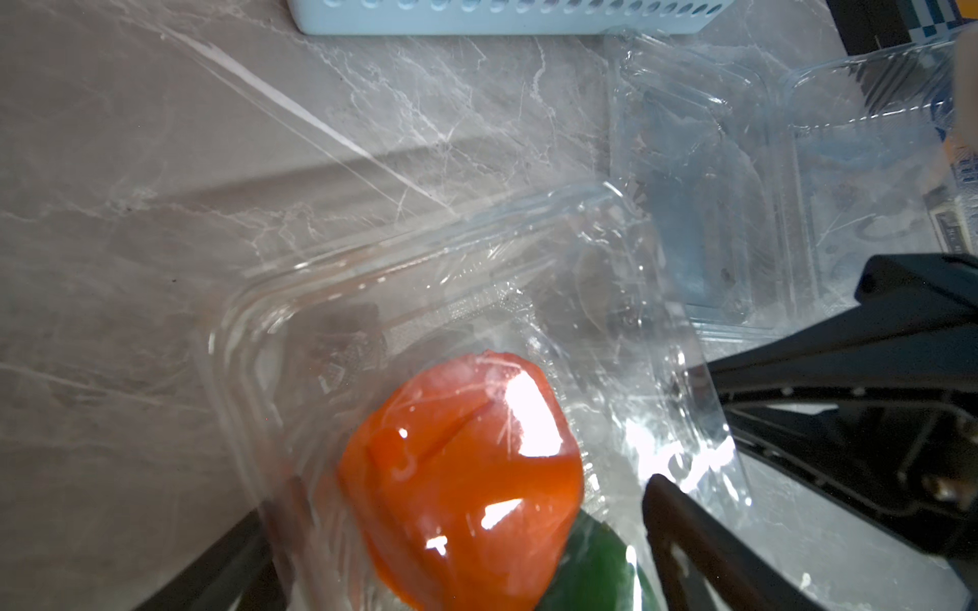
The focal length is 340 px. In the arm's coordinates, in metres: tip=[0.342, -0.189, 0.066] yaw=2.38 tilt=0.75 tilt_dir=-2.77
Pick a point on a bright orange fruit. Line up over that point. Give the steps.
Bright orange fruit: pixel (450, 539)
Where the gripper would land: (481, 494)
Offset right in the image: about -0.010 m
Offset up in the image: about -0.008 m
Image right, in the arm's axes = (cos(yaw), sin(yaw)) = (cos(2.38), sin(2.38)) = (-0.724, 0.690)
Image up, in the arm's axes = (-sin(yaw), cos(yaw)) = (-0.690, -0.724)
Move = offset right * image right + offset up * image up = -0.010 * (-0.724, 0.690) + (-0.008) * (-0.690, -0.724) = (0.013, -0.001) m
Target = tip + move = (0.342, -0.189) + (0.013, -0.001) = (0.355, -0.190) m
Distance to move = sqrt(0.013^2 + (-0.001)^2) = 0.013 m
Lined up before the move (within 0.02 m)? 0.013 < 0.02, so yes
